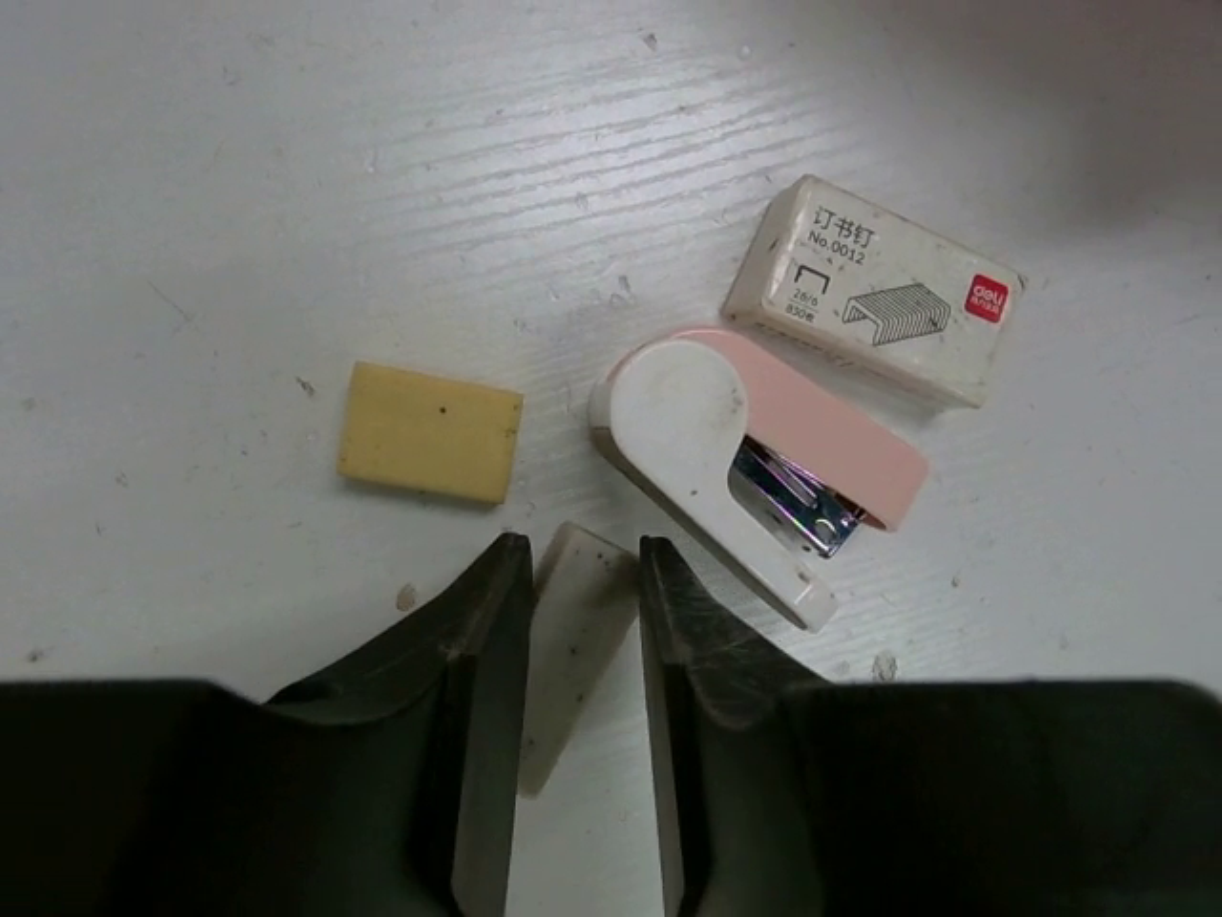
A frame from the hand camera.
gripper opening for the yellow eraser @ [422, 430] ... 2.1 centimeters
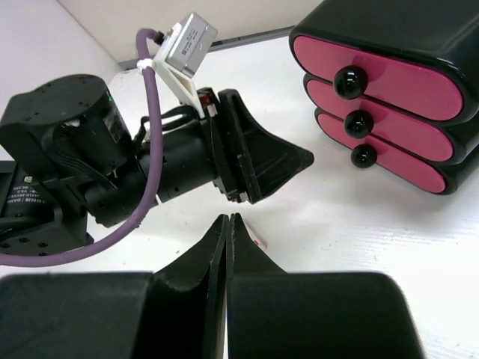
gripper opening for the glossy black knob @ [364, 153] ... 2.7 centimeters
